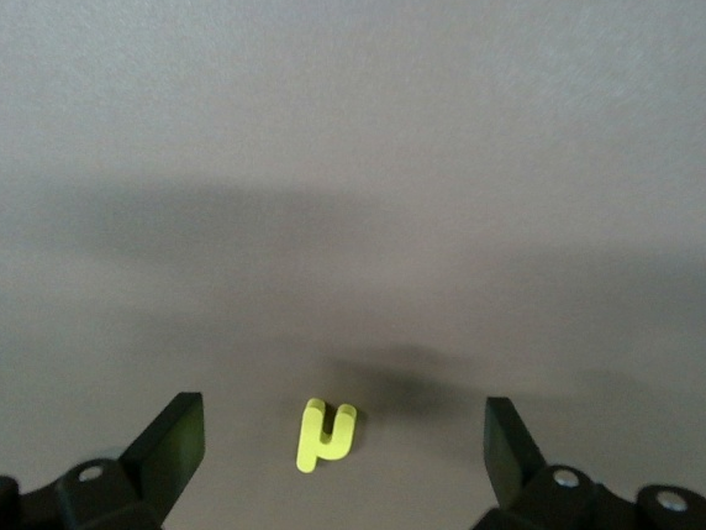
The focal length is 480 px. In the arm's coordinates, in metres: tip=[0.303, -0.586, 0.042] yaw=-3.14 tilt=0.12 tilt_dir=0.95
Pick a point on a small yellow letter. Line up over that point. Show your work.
Small yellow letter: at (317, 444)
Where the gripper would land: (360, 358)
Error right in the picture ≈ -0.019 m
Error up in the picture ≈ -0.039 m
Picture right, in the arm's axes = (cos(yaw), sin(yaw)) = (cos(-3.14), sin(-3.14)) = (-1.000, -0.002)
Picture up, in the arm's axes = (-sin(yaw), cos(yaw)) = (0.002, -1.000)
Move = error right · picture right + error up · picture up = -0.019 · (-1.000, -0.002) + (-0.039) · (0.002, -1.000) = (0.019, 0.039) m
Goal = tip + move = (0.303, -0.586) + (0.019, 0.039) = (0.322, -0.547) m
Distance to move = √(0.019² + 0.039²) = 0.043 m
Lined up before moving (within 0.02 m)? 0.043 ≥ 0.02, so no
